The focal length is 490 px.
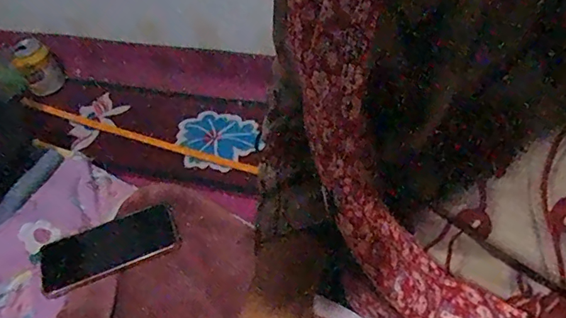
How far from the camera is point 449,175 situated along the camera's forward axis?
26.2cm

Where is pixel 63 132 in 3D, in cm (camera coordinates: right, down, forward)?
(-38.2, -4.5, 85.3)

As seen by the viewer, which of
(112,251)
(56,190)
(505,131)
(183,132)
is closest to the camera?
(505,131)

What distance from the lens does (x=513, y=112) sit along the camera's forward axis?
0.241 m

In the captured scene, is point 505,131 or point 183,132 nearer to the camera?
point 505,131

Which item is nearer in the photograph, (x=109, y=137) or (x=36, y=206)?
(x=36, y=206)

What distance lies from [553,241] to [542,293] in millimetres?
38

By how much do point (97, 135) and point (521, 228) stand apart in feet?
2.480

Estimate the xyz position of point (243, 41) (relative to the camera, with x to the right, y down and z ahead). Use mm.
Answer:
(-64, -188, 782)

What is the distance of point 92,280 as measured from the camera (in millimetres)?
591

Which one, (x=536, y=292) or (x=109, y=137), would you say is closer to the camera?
(x=536, y=292)

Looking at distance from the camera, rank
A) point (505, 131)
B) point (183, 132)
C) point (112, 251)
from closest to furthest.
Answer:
point (505, 131) < point (112, 251) < point (183, 132)

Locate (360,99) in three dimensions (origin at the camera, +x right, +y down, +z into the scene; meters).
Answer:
(0.042, -0.032, 0.262)

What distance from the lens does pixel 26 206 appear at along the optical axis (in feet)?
2.145

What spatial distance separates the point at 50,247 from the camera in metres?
0.626

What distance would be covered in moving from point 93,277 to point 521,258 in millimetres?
500

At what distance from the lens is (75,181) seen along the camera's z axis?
27.48 inches

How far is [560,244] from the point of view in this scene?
24.0 centimetres

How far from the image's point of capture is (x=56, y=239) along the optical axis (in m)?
0.635

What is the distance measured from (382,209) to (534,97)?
10.9 centimetres

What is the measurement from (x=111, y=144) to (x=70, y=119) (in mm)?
129

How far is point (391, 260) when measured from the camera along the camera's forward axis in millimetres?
317

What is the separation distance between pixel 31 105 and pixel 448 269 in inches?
28.91
